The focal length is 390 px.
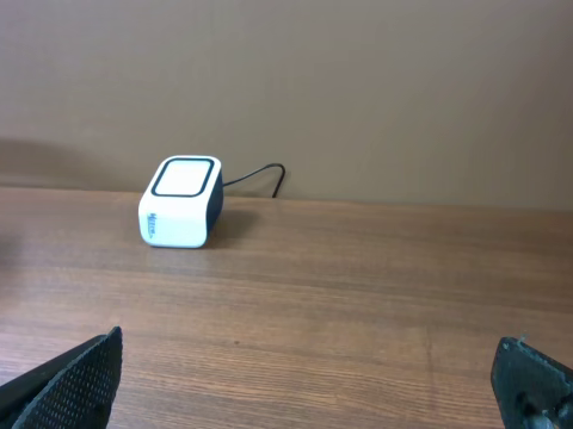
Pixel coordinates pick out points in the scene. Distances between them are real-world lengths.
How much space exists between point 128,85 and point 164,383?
1.521ft

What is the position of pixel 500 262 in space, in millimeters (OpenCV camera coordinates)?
(258, 58, 451)

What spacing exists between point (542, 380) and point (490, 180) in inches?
22.32

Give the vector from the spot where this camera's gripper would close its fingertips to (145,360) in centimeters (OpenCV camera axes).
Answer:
(-12.6, 9.1, 24.4)

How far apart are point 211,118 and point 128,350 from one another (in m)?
0.37

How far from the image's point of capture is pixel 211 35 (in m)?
0.55

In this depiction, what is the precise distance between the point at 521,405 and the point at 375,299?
1.073 ft

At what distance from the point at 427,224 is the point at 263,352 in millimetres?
319

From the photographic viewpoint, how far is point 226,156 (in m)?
0.63

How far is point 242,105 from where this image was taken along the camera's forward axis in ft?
1.92

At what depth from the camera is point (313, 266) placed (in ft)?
1.51

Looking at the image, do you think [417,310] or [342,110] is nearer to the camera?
[417,310]

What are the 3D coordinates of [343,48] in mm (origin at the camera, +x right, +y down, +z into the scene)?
(78, -228, 524)

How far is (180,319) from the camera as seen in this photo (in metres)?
0.38

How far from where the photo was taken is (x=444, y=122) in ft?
1.78

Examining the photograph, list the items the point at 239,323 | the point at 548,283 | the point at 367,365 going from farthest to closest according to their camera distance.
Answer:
the point at 548,283, the point at 239,323, the point at 367,365

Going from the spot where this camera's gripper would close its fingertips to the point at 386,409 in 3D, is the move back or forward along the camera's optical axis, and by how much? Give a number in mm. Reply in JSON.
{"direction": "forward", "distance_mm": 191}

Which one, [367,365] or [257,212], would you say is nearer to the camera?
[367,365]

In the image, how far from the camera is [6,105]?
65.4cm

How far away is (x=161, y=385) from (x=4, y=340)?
0.559 ft

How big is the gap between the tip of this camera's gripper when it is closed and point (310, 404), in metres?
0.23

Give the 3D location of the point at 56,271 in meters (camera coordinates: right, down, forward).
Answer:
(-0.270, 0.067, 0.468)

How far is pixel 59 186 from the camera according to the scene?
2.329 ft

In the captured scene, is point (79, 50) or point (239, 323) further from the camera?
point (79, 50)

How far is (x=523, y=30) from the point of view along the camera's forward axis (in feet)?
1.56

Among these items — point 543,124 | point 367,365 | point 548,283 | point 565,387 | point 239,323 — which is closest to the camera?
point 565,387

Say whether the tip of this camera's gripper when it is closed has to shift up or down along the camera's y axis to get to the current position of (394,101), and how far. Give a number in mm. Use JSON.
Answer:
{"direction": "up", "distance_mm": 195}
